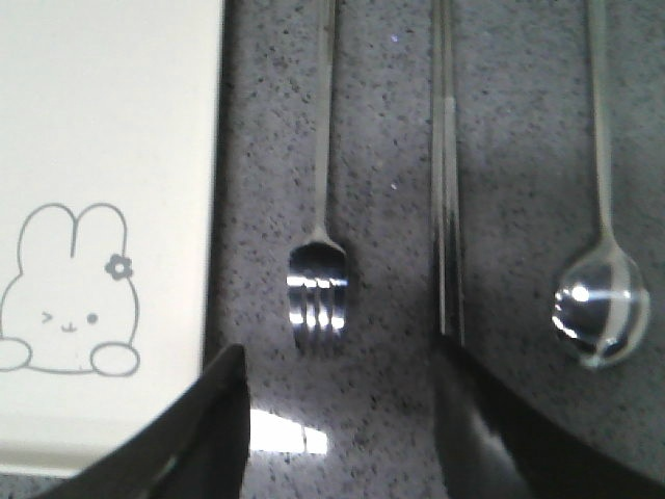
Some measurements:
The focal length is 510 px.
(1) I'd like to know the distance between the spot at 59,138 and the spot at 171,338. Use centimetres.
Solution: approx. 10.5cm
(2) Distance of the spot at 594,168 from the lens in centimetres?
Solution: approx. 22.1cm
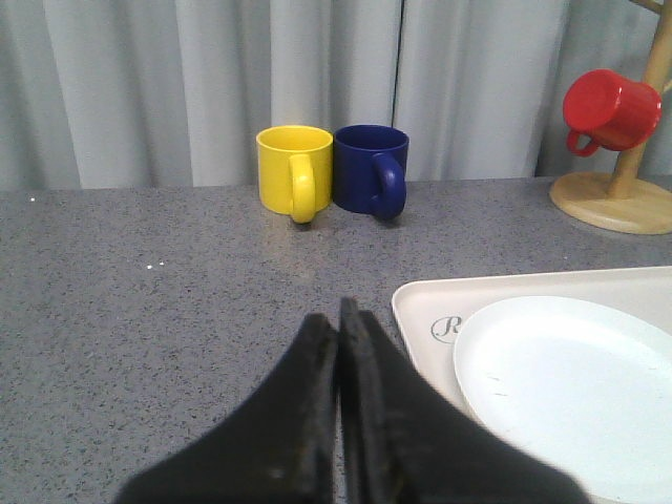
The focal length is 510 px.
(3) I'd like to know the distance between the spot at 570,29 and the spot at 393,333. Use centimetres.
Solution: approx. 44.2cm
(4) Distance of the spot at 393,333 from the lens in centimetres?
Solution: approx. 42.4cm
